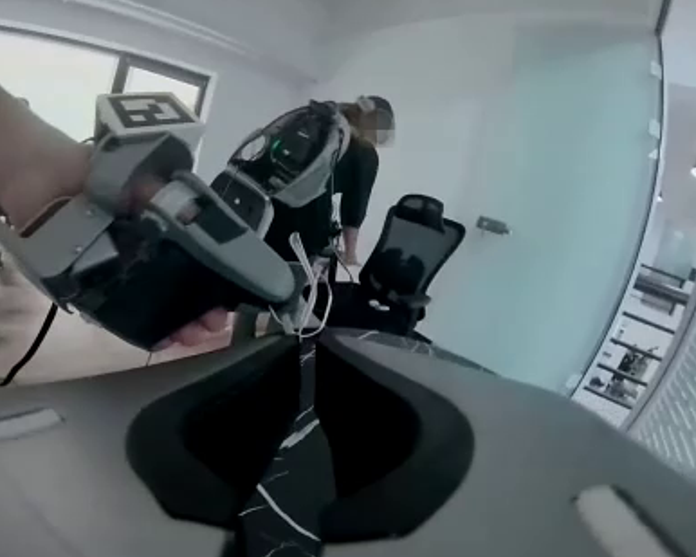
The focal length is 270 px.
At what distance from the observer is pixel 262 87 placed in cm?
236.9

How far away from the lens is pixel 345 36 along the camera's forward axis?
2.12 metres

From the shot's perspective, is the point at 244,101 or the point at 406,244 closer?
the point at 406,244

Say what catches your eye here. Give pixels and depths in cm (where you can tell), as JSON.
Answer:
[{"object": "chair", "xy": [413, 251], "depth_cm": 163.6}, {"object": "person", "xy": [339, 170]}]

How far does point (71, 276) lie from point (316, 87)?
3.16 metres

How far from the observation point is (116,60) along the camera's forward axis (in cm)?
140.4

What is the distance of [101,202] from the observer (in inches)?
3.99

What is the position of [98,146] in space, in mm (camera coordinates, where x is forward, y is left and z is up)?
(94, 131, 61)

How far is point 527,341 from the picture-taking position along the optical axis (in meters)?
1.57

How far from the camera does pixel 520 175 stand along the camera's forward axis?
1.46 m

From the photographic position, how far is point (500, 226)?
60.98 inches

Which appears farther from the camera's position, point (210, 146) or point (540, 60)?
point (210, 146)

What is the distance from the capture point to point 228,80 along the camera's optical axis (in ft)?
6.93

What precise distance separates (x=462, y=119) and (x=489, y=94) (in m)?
0.26

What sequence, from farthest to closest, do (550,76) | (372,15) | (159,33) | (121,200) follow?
1. (372,15)
2. (159,33)
3. (550,76)
4. (121,200)

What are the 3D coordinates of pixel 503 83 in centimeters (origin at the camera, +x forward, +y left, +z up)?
(138.0, -109.4, 120.3)

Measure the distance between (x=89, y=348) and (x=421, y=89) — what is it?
2750 mm

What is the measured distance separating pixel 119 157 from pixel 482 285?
188.1 cm
